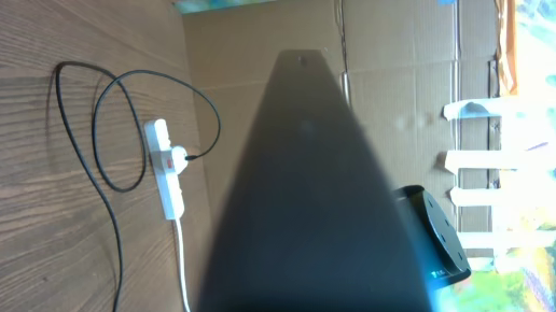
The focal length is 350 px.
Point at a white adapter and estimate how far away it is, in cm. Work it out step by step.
Position in the image: (169, 162)
Edges: (159, 118), (182, 212)
Size in the image = √((182 - 159)² + (212 - 118)²) = 97 px
Physical size ≈ 20.5 cm
Depth = focal length × physical size / size in the image = 350 × 20.5 / 97 = 74.0 cm
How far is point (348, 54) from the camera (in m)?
0.973
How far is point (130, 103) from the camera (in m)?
0.625
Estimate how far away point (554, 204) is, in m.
1.016
